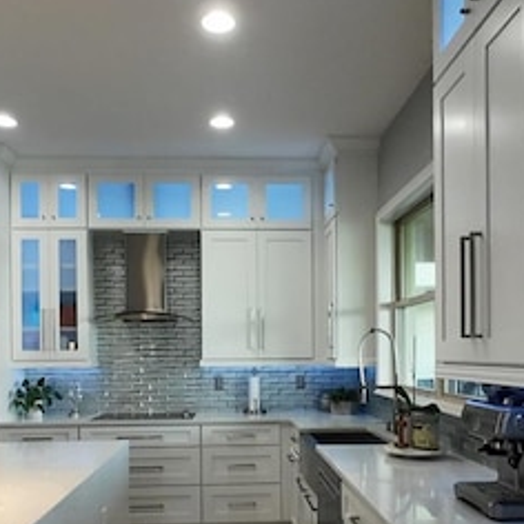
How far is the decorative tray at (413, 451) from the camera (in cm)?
257.3
